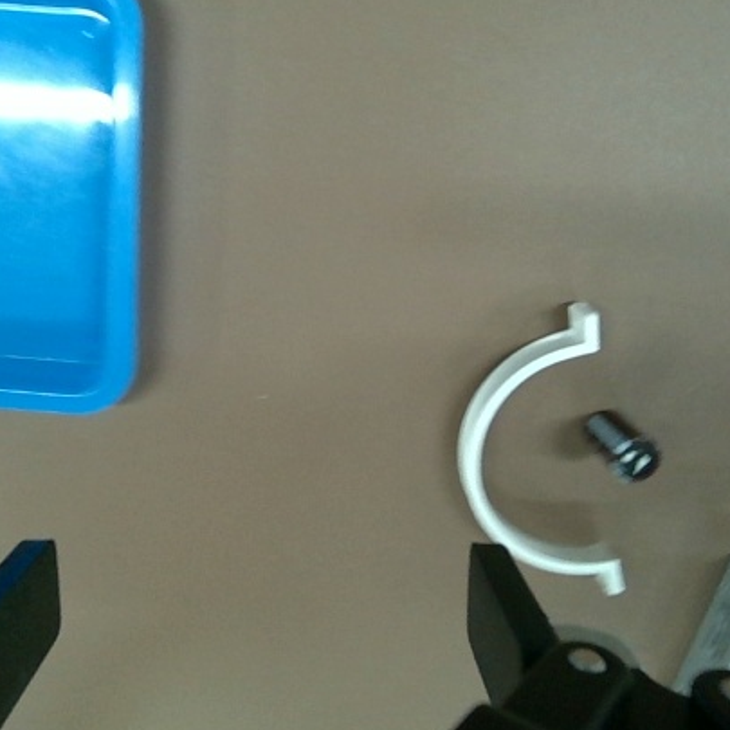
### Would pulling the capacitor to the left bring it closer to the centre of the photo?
yes

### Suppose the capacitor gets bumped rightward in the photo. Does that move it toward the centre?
no

